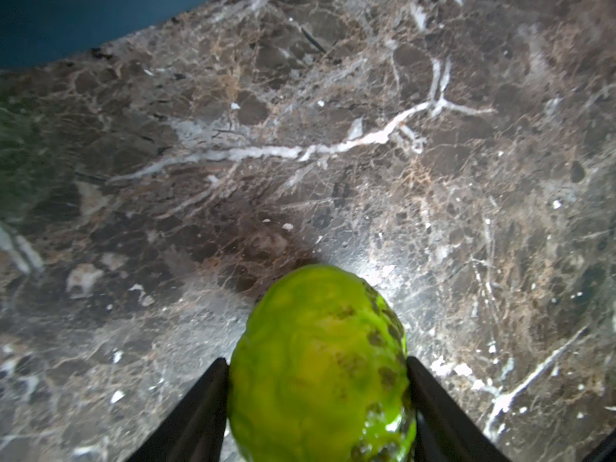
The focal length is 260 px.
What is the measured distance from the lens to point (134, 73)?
4.74 inches

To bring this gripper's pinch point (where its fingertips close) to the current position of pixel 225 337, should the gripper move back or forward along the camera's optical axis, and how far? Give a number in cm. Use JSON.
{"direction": "forward", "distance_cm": 4.9}

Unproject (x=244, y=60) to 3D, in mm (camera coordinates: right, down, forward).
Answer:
(-32, -81, 131)

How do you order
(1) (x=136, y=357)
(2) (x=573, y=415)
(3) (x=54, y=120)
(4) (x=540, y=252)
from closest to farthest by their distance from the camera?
1. (3) (x=54, y=120)
2. (1) (x=136, y=357)
3. (4) (x=540, y=252)
4. (2) (x=573, y=415)

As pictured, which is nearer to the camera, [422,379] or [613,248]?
[422,379]

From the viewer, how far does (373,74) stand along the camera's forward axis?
14.8 cm

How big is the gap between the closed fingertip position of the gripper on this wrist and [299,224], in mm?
73

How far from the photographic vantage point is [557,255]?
200 mm

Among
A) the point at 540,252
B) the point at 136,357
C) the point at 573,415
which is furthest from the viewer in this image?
the point at 573,415

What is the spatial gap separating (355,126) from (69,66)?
0.137 m

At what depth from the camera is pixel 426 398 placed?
0.075 meters

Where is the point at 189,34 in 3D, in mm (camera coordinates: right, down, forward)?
(-57, -89, 124)

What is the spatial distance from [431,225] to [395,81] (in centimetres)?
8.7

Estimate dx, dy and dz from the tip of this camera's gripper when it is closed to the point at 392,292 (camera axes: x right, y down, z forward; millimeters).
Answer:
(52, -11, 72)

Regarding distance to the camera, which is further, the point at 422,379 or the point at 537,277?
the point at 537,277

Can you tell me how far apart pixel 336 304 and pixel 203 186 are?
0.301 ft

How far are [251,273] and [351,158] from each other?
0.084 metres

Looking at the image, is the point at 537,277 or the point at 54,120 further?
the point at 537,277

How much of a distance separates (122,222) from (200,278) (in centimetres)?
4.4

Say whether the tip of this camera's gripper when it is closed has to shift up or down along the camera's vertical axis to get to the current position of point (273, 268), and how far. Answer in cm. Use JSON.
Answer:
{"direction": "up", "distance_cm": 2.8}

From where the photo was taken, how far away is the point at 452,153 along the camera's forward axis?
6.56 inches

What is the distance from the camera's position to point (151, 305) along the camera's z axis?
0.135 m

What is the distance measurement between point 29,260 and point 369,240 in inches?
6.64

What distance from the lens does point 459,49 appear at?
0.522 ft

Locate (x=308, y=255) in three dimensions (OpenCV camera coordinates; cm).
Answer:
(0.1, 1.3, 15.2)

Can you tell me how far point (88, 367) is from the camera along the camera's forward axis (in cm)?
13.2

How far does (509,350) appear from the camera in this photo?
200 millimetres
